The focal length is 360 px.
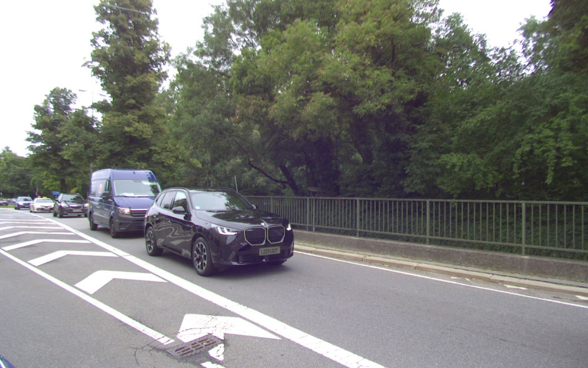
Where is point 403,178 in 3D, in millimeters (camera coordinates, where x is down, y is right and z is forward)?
(-228, 4561, 15092)

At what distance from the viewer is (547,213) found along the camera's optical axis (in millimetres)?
11634

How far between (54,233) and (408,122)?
15.1 m

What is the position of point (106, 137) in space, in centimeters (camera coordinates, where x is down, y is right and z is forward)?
(-418, -1724, 3279)

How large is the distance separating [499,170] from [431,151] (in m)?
2.30

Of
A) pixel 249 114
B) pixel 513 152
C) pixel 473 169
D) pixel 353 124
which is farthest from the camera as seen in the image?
pixel 353 124

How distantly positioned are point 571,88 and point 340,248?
26.3 ft

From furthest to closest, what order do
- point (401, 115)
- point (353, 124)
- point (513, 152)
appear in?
point (353, 124) → point (401, 115) → point (513, 152)

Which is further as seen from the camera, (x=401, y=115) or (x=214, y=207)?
(x=401, y=115)

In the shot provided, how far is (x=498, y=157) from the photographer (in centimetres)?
1173

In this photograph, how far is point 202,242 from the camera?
21.5 ft

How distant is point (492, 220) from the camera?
42.1 ft

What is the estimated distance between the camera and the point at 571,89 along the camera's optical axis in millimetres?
10263

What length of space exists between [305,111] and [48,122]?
47528mm

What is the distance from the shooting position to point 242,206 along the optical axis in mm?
8310

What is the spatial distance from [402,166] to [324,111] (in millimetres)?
4723

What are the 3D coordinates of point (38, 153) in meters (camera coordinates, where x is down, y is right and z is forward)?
(-3.77, -32.63, 45.42)

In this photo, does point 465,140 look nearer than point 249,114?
Yes

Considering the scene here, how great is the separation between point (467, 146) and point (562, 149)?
2.73 meters

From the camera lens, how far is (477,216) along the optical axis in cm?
1307

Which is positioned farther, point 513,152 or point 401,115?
point 401,115

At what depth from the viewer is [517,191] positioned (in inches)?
473

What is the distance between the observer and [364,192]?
1645 centimetres
